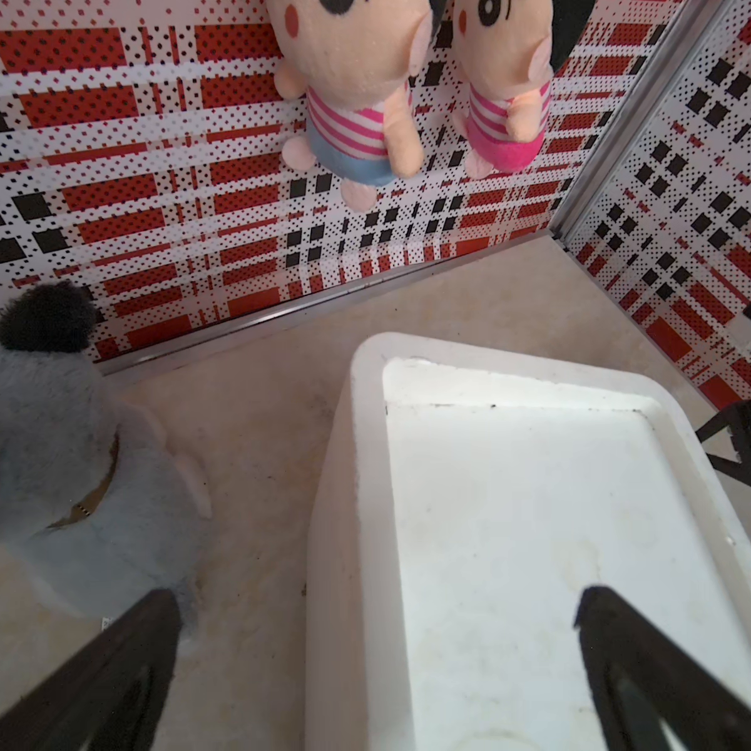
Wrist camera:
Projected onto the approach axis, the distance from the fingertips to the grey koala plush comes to 10.5 centimetres.
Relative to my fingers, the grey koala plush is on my left.
